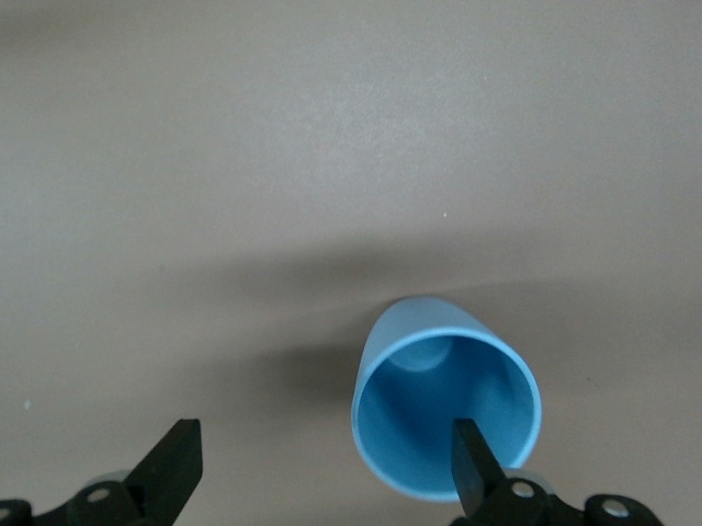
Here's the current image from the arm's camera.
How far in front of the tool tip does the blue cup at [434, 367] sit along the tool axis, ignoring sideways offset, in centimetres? 11.5
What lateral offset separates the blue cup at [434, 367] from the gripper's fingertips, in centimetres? 6.3 to the right
